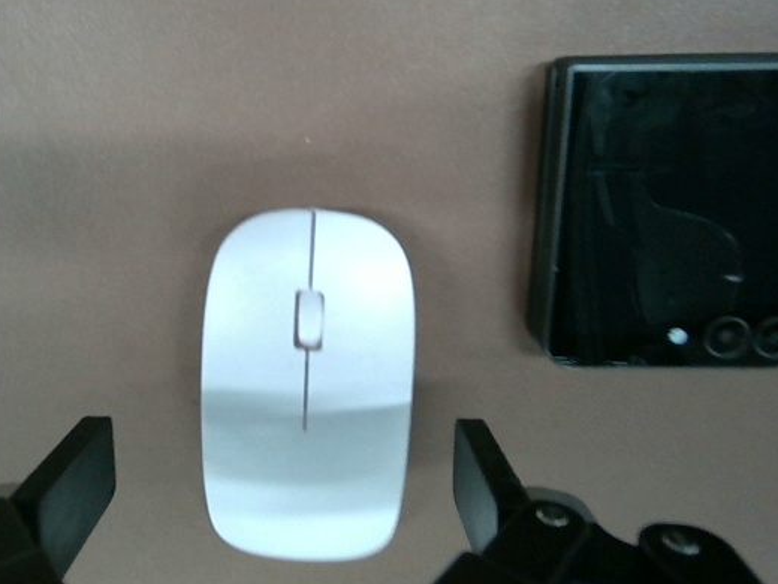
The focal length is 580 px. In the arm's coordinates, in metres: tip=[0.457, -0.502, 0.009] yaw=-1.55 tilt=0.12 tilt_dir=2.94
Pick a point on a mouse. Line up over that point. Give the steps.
Mouse: pixel (308, 382)
Spot straight below the gripper: (284, 451)
Gap right in the picture ≈ 0.009 m
Gap up in the picture ≈ 0.027 m
Picture right, in the arm's axes = (cos(yaw), sin(yaw)) = (cos(-1.55), sin(-1.55)) = (0.021, -1.000)
Picture up, in the arm's axes = (-sin(yaw), cos(yaw)) = (1.000, 0.021)
Move = gap right × picture right + gap up × picture up = 0.009 × (0.021, -1.000) + 0.027 × (1.000, 0.021) = (0.027, -0.008) m
Target = tip + move = (0.457, -0.502) + (0.027, -0.008) = (0.484, -0.510) m
Distance to move = √(0.027² + (-0.008)²) = 0.028 m
Lined up before moving (within 0.02 m)? 0.028 ≥ 0.02, so no
